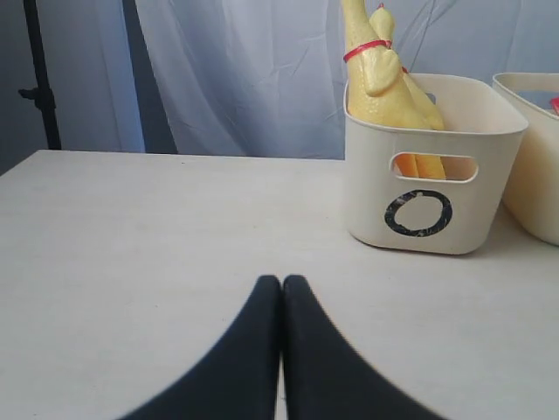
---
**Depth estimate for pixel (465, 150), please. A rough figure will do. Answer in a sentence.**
It's roughly 394 millimeters from the lens.

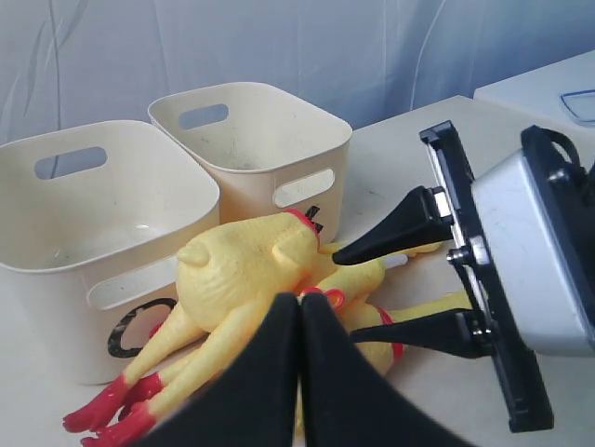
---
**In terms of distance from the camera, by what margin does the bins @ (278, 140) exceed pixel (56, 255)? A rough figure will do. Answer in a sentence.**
It's 103 millimeters farther away.

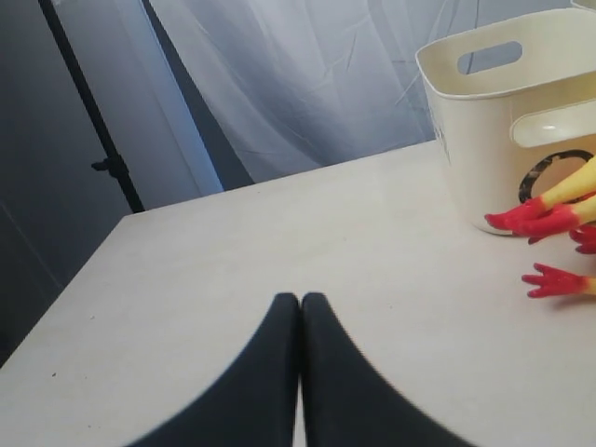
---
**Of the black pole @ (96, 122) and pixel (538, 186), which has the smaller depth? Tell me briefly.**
Pixel (538, 186), I think.

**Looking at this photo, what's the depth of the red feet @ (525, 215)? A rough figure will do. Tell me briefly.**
About 327 millimeters.

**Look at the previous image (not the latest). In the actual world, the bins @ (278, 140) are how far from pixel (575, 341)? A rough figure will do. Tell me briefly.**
Around 516 millimeters.

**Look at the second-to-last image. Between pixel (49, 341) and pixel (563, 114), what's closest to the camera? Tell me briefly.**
Pixel (49, 341), it seems.

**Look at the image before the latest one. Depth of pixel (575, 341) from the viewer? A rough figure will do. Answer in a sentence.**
It's roughly 170 millimeters from the lens.

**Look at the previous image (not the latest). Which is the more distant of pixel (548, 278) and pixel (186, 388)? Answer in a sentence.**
The farther one is pixel (186, 388).

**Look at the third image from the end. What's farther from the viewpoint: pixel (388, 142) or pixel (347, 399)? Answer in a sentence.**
Pixel (388, 142) lies farther out.

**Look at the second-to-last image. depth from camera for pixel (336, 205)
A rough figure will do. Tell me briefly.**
Close to 534 millimeters.

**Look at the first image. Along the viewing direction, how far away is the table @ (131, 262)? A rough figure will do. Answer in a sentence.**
I'd estimate 451 millimeters.

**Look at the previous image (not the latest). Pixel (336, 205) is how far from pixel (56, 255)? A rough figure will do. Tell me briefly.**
Estimated: 337 millimeters.

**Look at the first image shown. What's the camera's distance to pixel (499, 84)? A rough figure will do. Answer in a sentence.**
Its depth is about 565 millimeters.

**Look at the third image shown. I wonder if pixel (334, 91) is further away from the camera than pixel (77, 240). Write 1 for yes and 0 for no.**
0

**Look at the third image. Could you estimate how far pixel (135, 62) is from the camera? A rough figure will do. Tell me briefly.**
Somewhere near 978 millimeters.

